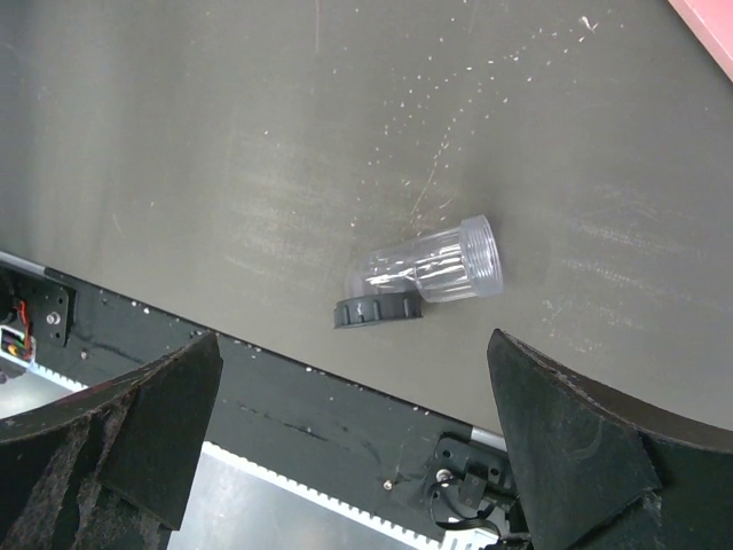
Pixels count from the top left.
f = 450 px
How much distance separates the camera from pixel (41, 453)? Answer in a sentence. The range from the camera to pixel (41, 453) is 6.5 centimeters.
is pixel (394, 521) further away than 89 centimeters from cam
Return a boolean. false
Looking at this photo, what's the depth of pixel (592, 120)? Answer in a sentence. Measured from the camera, pixel (592, 120) is 31.2 centimeters away.
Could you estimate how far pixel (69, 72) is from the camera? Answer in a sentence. In camera coordinates, pixel (69, 72) has a depth of 44.5 centimeters.
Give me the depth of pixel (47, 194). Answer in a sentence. The image puts pixel (47, 194) at a depth of 47.8 centimeters.
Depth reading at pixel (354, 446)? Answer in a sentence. Seen from the camera, pixel (354, 446) lies at a depth of 40.4 centimeters.
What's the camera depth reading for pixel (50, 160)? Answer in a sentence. Seen from the camera, pixel (50, 160) lies at a depth of 47.0 centimeters.
